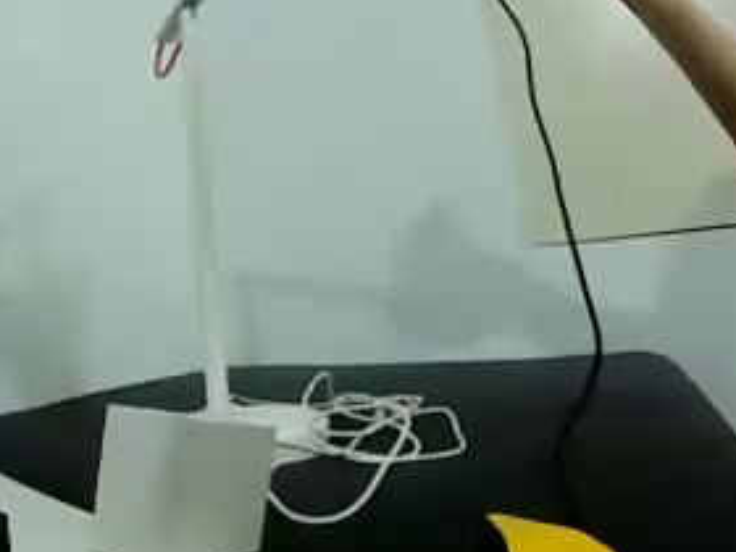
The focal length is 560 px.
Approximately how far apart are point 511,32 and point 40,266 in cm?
67.7

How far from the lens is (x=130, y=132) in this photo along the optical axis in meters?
0.744

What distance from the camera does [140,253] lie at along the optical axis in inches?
29.70

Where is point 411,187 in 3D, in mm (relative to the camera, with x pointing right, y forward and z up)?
(61, 756, 119)

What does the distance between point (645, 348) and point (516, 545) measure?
0.625 m

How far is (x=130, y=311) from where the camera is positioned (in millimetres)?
728

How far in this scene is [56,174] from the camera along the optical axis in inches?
24.29

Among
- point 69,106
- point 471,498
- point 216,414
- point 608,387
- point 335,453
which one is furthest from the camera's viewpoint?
point 69,106

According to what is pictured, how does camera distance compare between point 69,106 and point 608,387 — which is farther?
point 69,106

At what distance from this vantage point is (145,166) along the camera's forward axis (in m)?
0.774

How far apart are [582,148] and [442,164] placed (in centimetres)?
19.1

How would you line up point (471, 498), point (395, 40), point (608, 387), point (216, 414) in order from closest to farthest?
point (471, 498) → point (216, 414) → point (608, 387) → point (395, 40)

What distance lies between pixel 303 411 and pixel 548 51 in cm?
53.6

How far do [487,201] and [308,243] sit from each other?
277 mm

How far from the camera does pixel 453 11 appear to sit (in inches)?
27.97

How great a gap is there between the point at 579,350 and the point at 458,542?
0.495 meters

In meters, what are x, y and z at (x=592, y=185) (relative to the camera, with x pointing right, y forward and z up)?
(0.286, 0.649, 0.109)

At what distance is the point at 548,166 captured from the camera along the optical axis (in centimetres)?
67.4

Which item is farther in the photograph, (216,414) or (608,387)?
(608,387)

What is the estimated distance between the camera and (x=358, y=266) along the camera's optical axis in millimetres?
798

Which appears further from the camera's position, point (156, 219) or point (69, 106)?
point (156, 219)

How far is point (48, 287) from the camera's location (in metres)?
0.598

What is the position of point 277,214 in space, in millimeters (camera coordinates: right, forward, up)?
(-140, 852, 96)
